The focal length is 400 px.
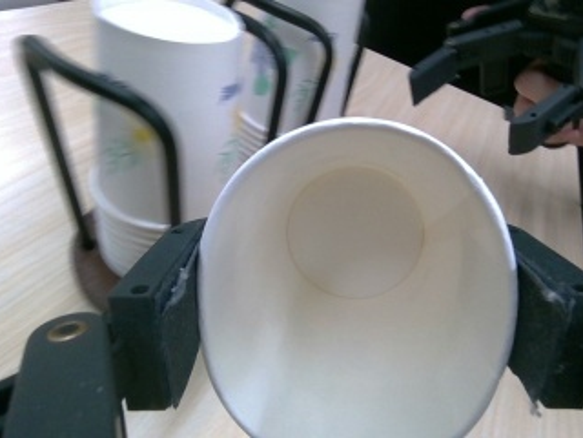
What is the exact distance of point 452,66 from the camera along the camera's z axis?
271 mm

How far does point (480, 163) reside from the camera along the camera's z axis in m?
0.401

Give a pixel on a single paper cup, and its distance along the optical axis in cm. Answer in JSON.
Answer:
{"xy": [357, 274], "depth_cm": 11.8}

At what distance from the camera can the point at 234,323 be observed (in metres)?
0.090

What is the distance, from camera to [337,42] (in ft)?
0.697

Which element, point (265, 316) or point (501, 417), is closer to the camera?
point (265, 316)

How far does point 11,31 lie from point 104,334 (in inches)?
17.60

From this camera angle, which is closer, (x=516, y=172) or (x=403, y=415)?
(x=403, y=415)

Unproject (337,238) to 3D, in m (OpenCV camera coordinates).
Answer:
(0.014, 0.006, 0.115)

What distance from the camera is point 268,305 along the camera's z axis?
101 millimetres

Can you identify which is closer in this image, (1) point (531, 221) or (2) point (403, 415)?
(2) point (403, 415)

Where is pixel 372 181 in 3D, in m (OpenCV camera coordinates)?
(0.022, -0.010, 0.104)

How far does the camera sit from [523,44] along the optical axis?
255mm

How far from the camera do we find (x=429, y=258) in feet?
0.340

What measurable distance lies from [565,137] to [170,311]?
0.317m

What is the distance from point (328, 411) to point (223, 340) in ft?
0.093

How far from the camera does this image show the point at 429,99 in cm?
49.0

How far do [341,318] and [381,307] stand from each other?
1.2cm
